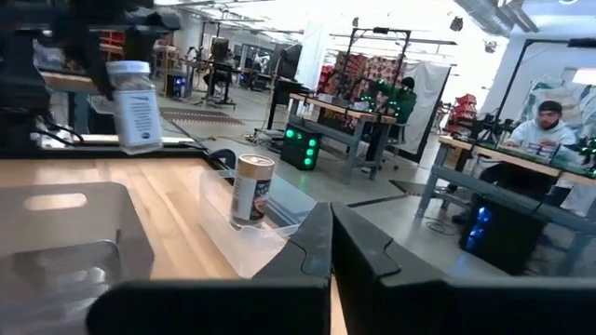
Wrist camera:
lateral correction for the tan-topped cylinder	left
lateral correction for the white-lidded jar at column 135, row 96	left
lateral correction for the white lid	left
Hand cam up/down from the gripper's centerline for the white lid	up
